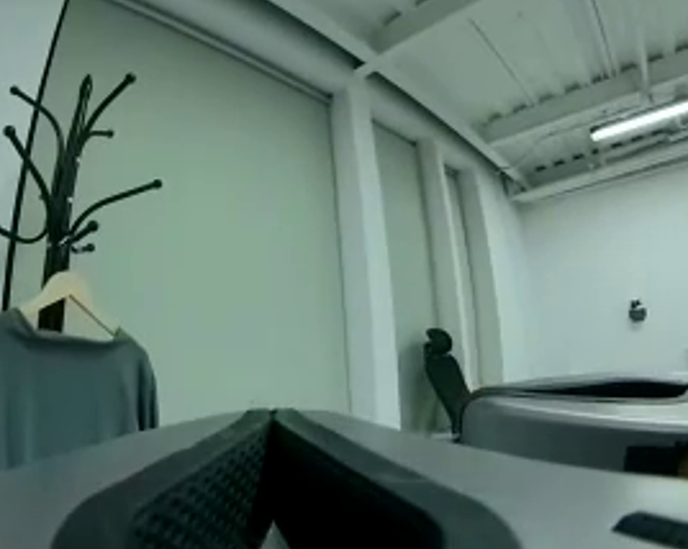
The distance between the lens and the point at [507, 85] is 2.95 m.
Measured from the camera, the farther of the point at [450, 250] and the point at [483, 324] is the point at [483, 324].
In this photo, of the point at [157, 239] and the point at [435, 24], the more distant one is the point at [435, 24].
The distance between the lens and the point at [409, 19] is 2.03 m.
The distance from the camera to the point at [388, 314] comes out to 2.11 m.
